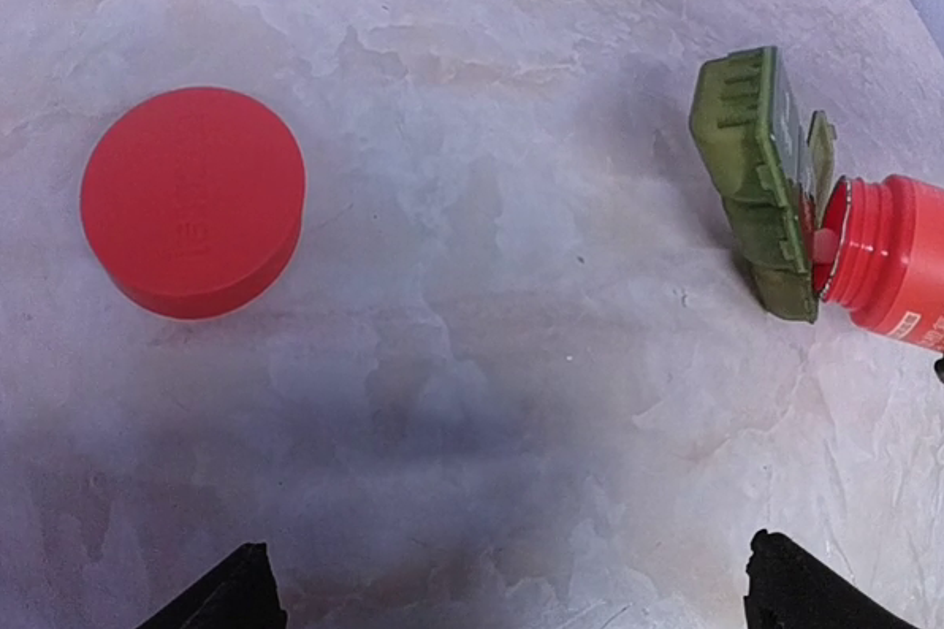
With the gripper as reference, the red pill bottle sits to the right.
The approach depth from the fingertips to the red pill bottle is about 5.8 centimeters.
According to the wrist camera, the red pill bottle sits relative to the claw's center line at 4.3 centimeters up.
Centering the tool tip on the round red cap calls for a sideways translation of 6.6 centimeters to the left.
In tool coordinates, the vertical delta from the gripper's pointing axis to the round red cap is 6.4 centimeters up.
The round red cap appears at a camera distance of 10.3 centimeters.
